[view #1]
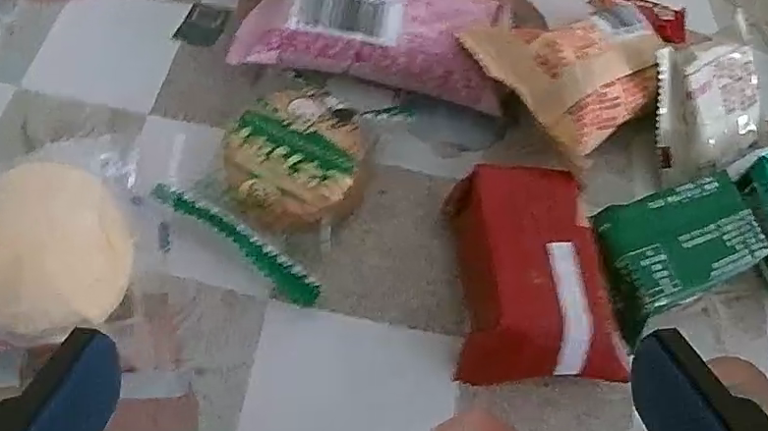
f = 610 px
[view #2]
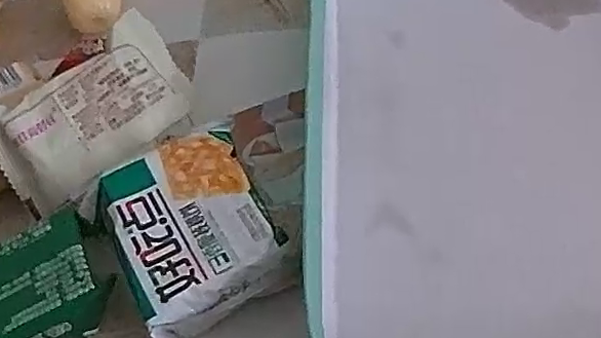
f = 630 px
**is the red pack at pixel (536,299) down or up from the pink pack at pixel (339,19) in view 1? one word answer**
down

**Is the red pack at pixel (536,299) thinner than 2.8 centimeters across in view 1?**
no

